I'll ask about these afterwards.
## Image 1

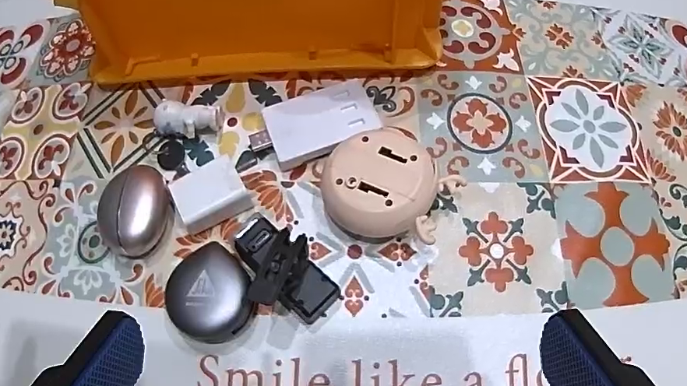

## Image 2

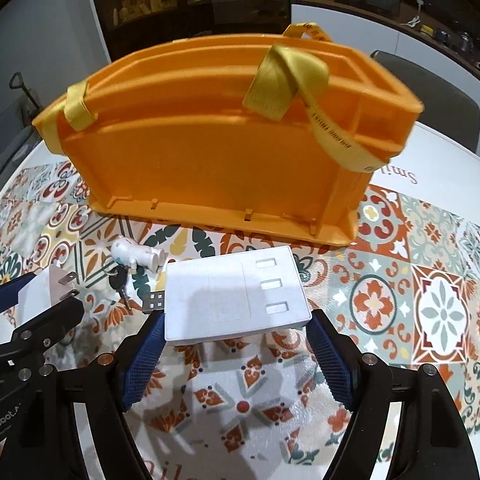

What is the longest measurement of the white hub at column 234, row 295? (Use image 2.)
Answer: 0.073 m.
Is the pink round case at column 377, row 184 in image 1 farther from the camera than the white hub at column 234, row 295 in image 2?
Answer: Yes.
